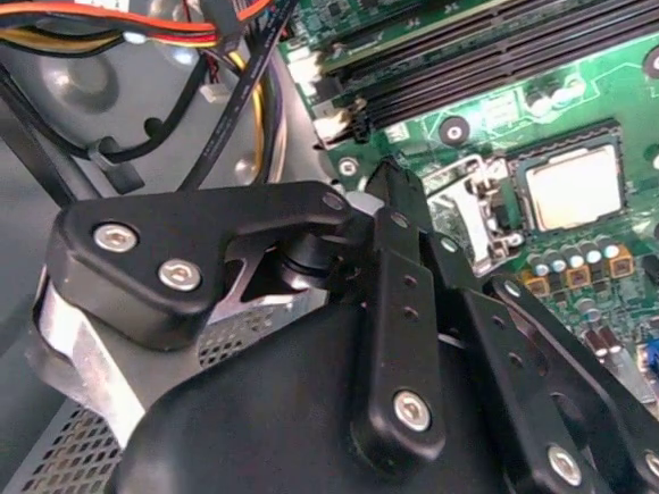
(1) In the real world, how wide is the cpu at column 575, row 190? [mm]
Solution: 35 millimeters
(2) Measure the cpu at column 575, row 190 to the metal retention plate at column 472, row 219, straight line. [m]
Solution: 0.042 meters
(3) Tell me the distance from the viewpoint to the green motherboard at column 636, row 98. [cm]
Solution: 16.6 centimeters
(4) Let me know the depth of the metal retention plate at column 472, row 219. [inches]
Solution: 7.5 inches
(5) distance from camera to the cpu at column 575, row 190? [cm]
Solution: 17.9 centimeters
